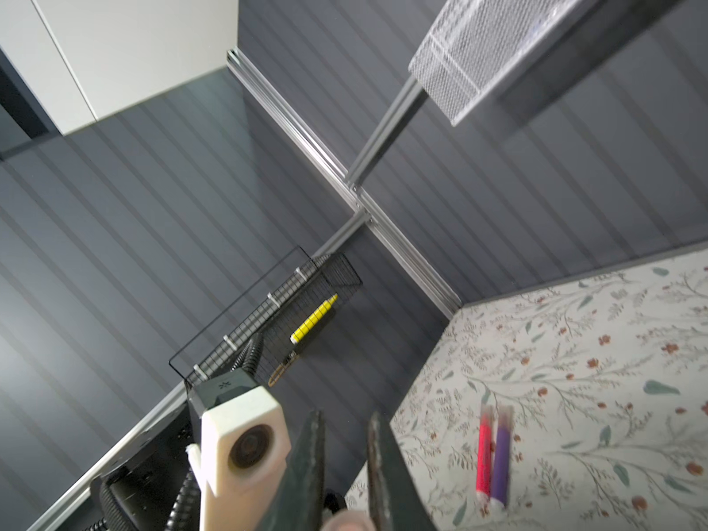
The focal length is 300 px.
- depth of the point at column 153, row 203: 661 millimeters
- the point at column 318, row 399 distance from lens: 685 millimeters
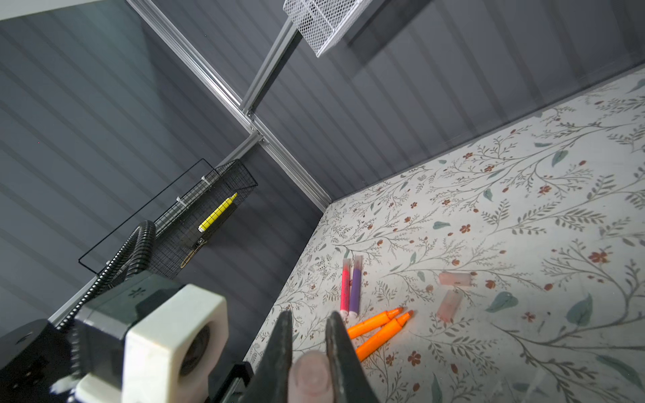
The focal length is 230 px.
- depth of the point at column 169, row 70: 731 millimeters
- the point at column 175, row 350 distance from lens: 75 millimeters
